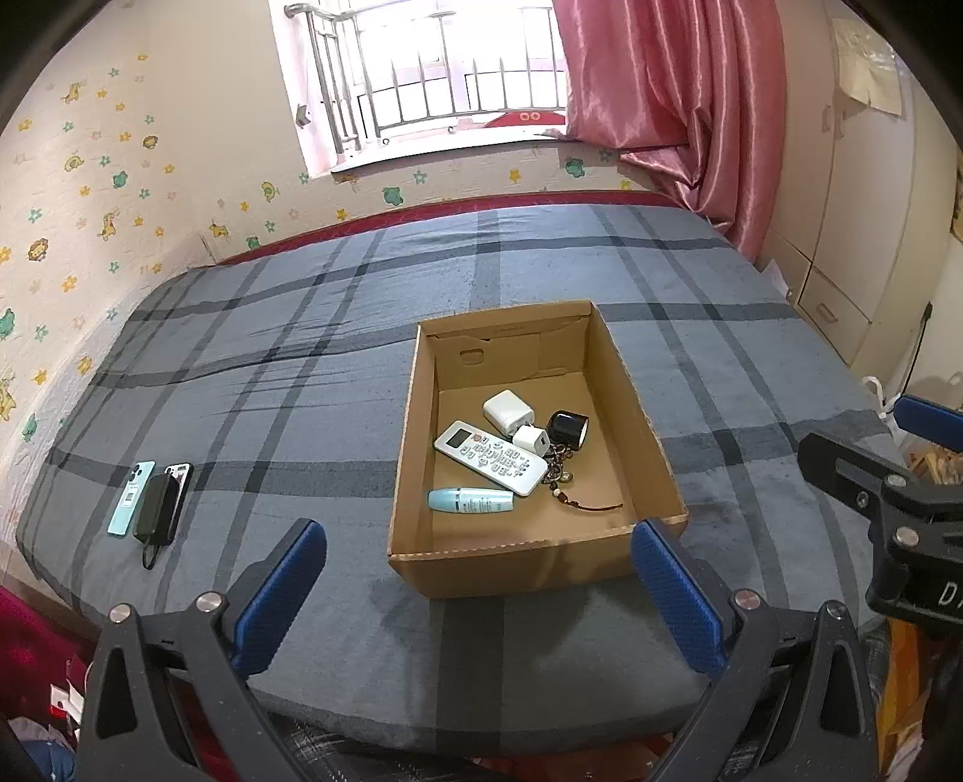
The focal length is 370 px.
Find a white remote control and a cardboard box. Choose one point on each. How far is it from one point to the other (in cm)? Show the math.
White remote control: pixel (513, 468), depth: about 38.5 cm
Cardboard box: pixel (557, 354), depth: about 47.6 cm
Difference across the image: about 15.1 cm
Depth difference = 47.6 - 38.5 = 9.1 cm
Total distance = sqrt(difference across the image^2 + depth difference^2) = sqrt(15.1^2 + 9.1^2) = 17.6 cm
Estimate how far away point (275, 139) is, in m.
0.986
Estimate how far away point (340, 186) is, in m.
1.178
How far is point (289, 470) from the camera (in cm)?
45.1
